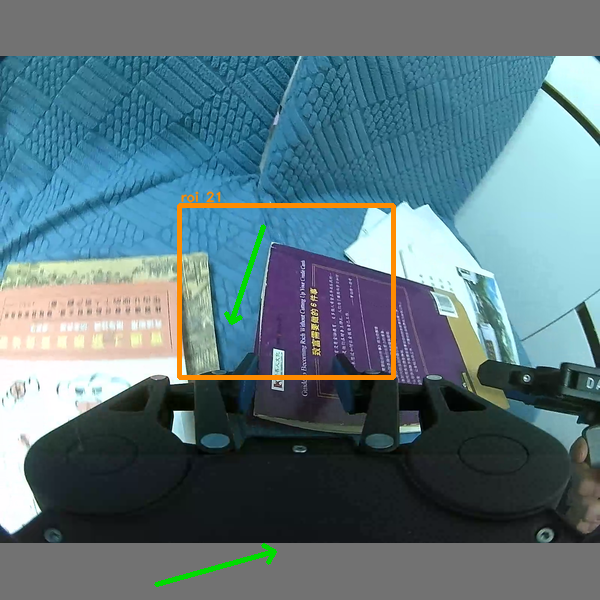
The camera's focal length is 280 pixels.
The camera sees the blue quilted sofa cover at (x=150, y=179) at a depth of 228 mm.
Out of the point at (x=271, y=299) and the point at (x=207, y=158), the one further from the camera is the point at (x=207, y=158).
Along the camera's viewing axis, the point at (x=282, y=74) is 203 mm out.
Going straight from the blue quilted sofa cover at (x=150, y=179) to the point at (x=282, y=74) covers 161 mm.
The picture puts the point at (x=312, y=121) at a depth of 222 mm.
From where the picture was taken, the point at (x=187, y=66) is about 173 mm away.
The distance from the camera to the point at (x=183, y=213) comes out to 227 mm.
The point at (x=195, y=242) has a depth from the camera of 214 mm.
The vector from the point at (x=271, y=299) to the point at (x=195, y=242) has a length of 82 mm.
